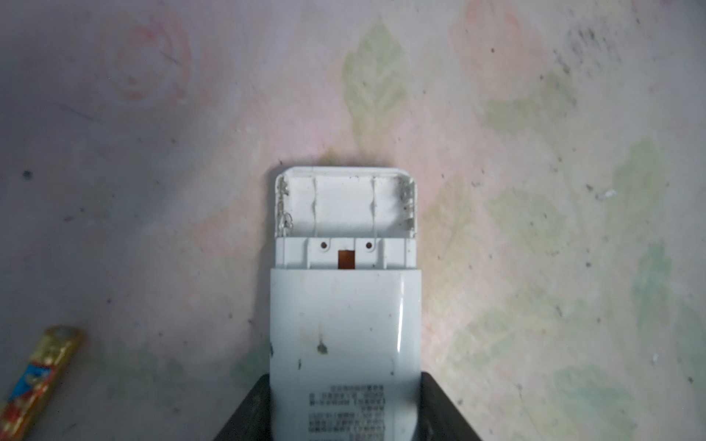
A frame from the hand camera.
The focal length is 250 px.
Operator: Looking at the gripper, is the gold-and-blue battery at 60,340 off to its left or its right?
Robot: left
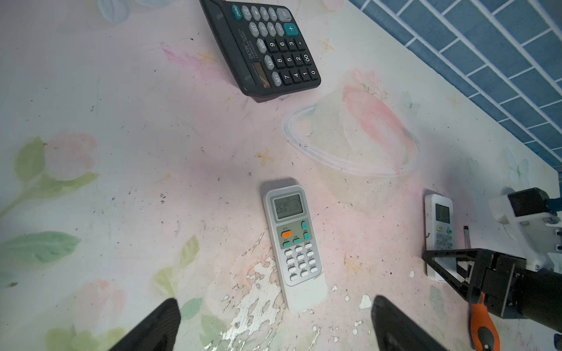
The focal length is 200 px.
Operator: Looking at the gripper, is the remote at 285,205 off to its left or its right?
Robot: right
